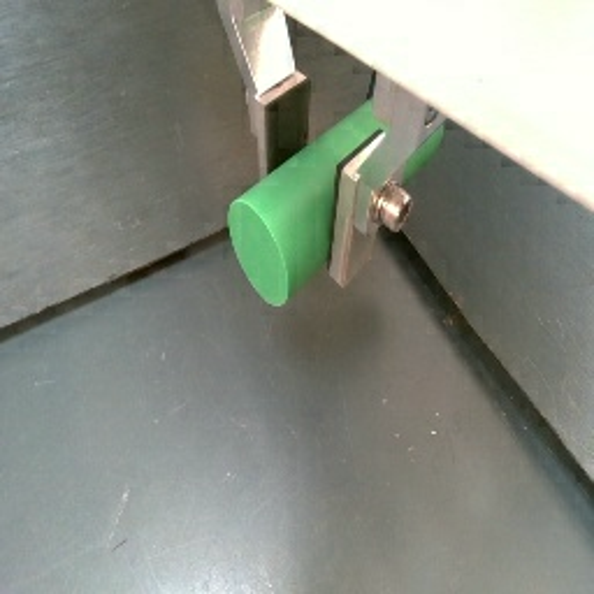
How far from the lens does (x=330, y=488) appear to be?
0.514ft

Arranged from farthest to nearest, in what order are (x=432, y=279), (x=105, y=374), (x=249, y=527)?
(x=432, y=279)
(x=105, y=374)
(x=249, y=527)

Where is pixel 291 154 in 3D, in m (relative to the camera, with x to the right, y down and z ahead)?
(0.001, -0.046, 0.155)

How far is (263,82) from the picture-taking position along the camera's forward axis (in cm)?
13.5

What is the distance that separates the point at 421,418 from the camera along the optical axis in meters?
0.171

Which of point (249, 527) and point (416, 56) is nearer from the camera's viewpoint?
point (416, 56)

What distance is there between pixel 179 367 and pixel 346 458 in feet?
0.290

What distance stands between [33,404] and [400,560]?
0.574ft

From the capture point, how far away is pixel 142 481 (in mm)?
158

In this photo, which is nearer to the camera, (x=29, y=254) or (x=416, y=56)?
(x=416, y=56)

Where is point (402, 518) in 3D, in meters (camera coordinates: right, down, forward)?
(0.047, 0.069, 0.151)

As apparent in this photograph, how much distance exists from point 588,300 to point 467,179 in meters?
0.070

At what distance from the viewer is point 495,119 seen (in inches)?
2.48

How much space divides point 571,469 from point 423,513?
7.0cm

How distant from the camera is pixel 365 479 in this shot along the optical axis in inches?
6.25

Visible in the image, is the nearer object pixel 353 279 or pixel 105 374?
pixel 105 374

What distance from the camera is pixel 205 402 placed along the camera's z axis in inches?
6.89

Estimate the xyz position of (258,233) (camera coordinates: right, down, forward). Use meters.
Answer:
(-0.011, -0.018, 0.132)

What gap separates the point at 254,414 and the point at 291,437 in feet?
0.064

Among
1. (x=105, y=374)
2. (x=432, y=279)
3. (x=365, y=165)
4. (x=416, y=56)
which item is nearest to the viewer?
(x=416, y=56)

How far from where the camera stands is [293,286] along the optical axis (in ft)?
0.447

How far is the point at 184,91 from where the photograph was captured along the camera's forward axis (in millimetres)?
201
